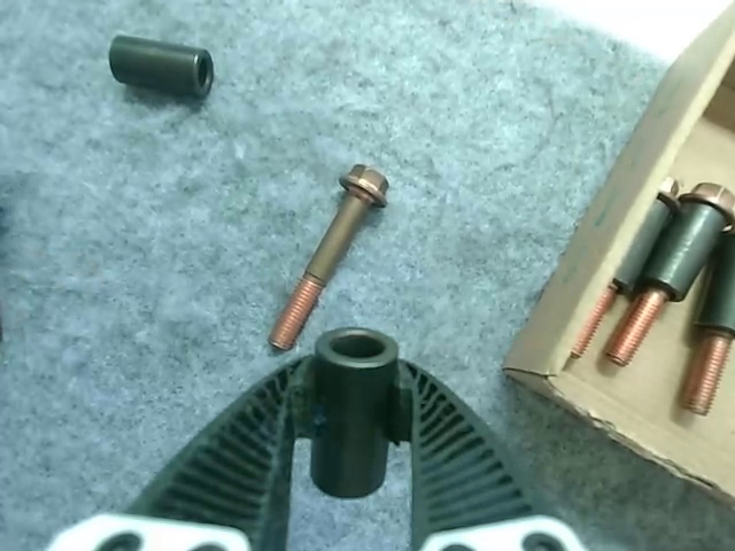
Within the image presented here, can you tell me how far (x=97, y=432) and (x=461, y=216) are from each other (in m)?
0.16

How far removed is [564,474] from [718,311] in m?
0.08

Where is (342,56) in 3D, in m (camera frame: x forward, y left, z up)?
(0.215, 0.016, 0.091)

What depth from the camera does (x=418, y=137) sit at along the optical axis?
211 mm

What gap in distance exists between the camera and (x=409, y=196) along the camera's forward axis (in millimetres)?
207

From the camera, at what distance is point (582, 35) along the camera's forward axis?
0.721ft

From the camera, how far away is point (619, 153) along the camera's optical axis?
0.696ft

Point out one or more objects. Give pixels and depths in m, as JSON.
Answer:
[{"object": "loose bolt", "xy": [334, 251], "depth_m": 0.195}, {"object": "cardboard box", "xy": [621, 230], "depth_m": 0.154}, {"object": "black sleeve", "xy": [351, 441], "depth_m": 0.111}]

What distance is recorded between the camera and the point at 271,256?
20.1 cm

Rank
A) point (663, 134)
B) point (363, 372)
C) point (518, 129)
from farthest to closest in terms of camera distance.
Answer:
point (518, 129) → point (663, 134) → point (363, 372)

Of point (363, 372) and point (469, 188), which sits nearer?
point (363, 372)

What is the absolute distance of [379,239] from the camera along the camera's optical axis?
20.4 centimetres

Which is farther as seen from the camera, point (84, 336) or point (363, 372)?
point (84, 336)

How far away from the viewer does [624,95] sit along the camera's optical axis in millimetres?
216

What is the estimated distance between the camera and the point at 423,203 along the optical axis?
0.21m

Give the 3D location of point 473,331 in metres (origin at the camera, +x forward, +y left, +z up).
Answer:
(0.199, -0.036, -0.021)

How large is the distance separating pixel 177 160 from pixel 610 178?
0.17 metres

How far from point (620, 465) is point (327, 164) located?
160 millimetres
